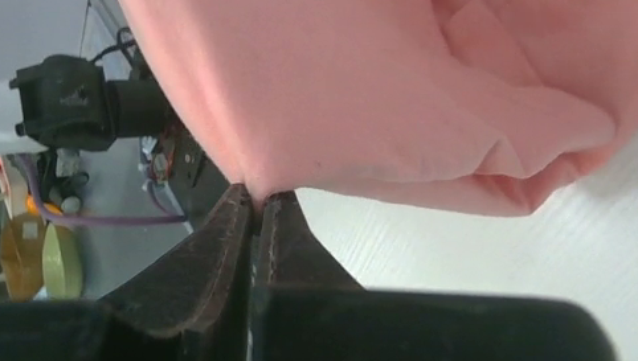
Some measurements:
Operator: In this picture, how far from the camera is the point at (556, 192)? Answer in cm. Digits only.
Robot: 28.4
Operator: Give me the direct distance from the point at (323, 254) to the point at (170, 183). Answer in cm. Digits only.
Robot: 54.6
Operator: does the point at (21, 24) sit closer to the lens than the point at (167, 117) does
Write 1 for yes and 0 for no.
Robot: 0
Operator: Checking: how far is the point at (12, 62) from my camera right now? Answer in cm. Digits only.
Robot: 79.3
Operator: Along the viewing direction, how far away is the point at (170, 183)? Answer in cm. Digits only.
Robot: 61.9
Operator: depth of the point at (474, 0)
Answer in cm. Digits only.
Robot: 29.6
